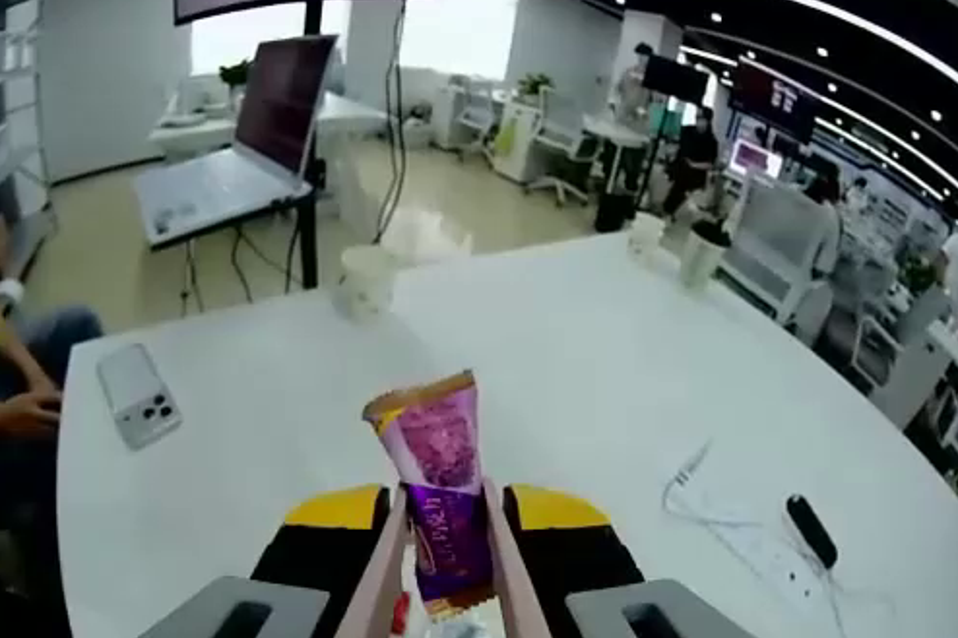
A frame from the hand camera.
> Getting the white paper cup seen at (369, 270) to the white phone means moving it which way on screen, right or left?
left
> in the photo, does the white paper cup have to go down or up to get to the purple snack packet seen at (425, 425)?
down
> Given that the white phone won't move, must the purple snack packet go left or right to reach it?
left
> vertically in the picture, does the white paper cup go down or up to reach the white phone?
down
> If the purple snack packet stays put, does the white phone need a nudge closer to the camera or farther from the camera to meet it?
closer
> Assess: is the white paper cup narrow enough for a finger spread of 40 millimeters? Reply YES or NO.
NO
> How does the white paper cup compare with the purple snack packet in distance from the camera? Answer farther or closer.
farther
